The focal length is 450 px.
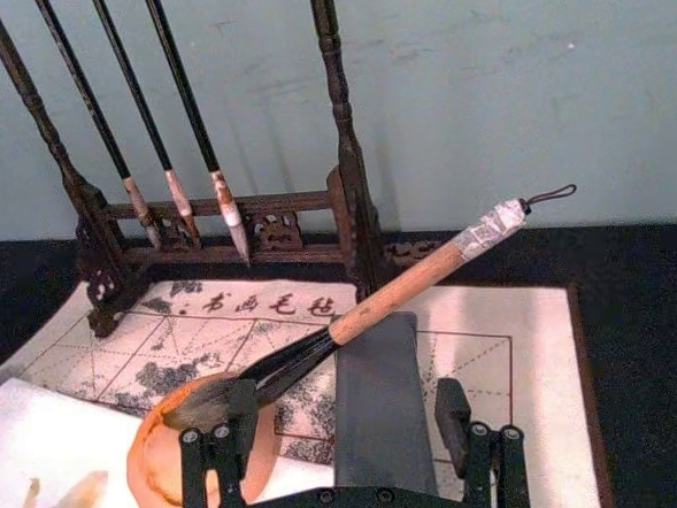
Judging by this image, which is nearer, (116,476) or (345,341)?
(345,341)

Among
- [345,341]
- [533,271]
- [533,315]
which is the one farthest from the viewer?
[533,271]

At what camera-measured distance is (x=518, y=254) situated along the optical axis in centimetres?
39.7

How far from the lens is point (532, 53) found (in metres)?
0.34

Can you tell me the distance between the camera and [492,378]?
291 millimetres

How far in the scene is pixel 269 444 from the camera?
0.27 metres

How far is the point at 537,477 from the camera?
0.780 feet

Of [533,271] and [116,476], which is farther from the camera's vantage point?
[533,271]

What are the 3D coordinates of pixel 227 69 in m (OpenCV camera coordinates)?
(-0.105, -0.174, 0.421)

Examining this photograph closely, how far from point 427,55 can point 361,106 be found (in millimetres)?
71

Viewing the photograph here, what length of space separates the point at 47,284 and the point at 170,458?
1.248 feet

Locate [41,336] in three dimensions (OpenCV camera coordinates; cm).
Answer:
(-29.8, 8.3, 44.4)

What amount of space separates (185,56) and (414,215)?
270mm

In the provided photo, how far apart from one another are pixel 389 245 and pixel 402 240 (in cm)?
2.2

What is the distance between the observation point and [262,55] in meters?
0.40

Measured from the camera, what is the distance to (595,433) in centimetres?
24.8

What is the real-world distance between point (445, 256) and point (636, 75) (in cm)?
24.7

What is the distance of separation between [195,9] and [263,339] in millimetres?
296

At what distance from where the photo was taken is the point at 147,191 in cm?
53.9

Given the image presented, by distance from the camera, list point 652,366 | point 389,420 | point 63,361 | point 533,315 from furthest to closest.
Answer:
1. point 63,361
2. point 533,315
3. point 652,366
4. point 389,420

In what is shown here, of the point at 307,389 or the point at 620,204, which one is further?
the point at 620,204

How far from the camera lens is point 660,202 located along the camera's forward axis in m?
0.38

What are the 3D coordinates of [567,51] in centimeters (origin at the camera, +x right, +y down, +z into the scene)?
(17.0, -15.2, 33.8)
